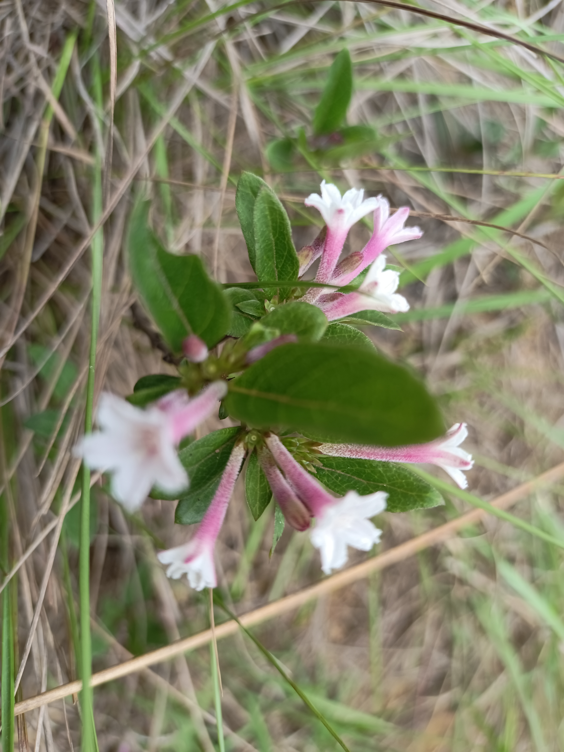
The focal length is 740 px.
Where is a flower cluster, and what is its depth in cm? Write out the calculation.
Location: (277, 459)
Opposite edges: (159, 558), (412, 227)
Size in the image = √((412 − 159)² + (558 − 227)²) = 417 px
True size ≈ 5.4 cm
Depth = focal length × true size ÷ size in the image = 740 × 5.4 ÷ 417 = 9.6 cm
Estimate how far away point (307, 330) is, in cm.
9.3
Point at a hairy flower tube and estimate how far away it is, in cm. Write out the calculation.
Location: (417, 453)
Opposite edges: (317, 447), (471, 455)
Size in the image = √((471 − 317)² + (455 − 447)²) = 154 px
True size ≈ 2.3 cm
Depth = focal length × true size ÷ size in the image = 740 × 2.3 ÷ 154 = 11.1 cm
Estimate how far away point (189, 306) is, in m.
0.09
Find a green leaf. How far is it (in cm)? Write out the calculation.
Location: (335, 396)
Opposite edges: (231, 381), (438, 411)
Size in the image = √((438 − 231)² + (411 − 381)²) = 209 px
True size ≈ 2.1 cm
Depth = focal length × true size ÷ size in the image = 740 × 2.1 ÷ 209 = 7.4 cm
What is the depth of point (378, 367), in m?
0.07
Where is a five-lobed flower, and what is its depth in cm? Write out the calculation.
Location: (145, 441)
Opposite edges: (92, 468), (225, 384)
Size in the image = √((225 − 92)² + (468 − 384)²) = 157 px
True size ≈ 1.6 cm
Depth = focal length × true size ÷ size in the image = 740 × 1.6 ÷ 157 = 7.5 cm
